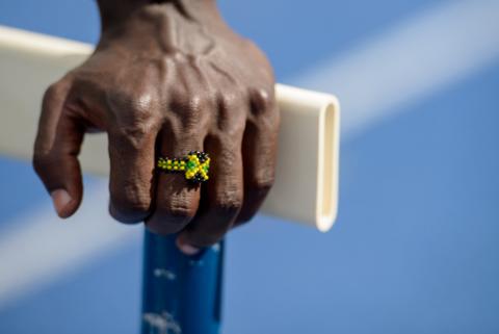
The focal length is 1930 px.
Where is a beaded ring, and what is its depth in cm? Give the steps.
Location: (188, 165)
Edges: (158, 163), (209, 168)
Size in the image = sqrt((209 - 158)^2 + (168 - 163)^2) = 51 px
Physical size: about 2.5 cm
Distance from the camera = focal length * physical size / size in the image = 1930 * 2.5 / 51 = 94.6 cm
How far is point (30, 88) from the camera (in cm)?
108.0
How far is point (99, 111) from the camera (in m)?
0.95
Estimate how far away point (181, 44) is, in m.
0.99
